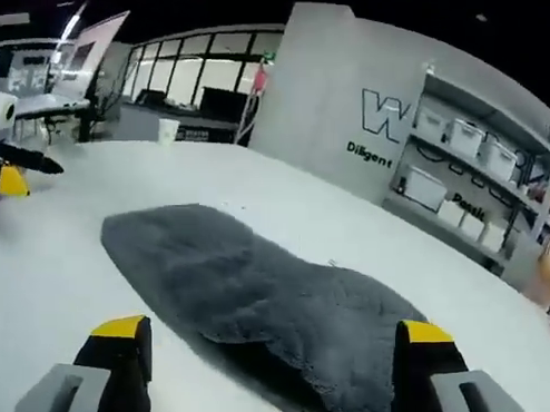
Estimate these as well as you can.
### How far is the surface at [406, 155] from where the picture was taken?
7.1 feet

### How far is the surface at [355, 317] from where the picture was taken?
0.6 feet

### How far is the surface at [148, 52] from where the picture was taken?
15.6 feet

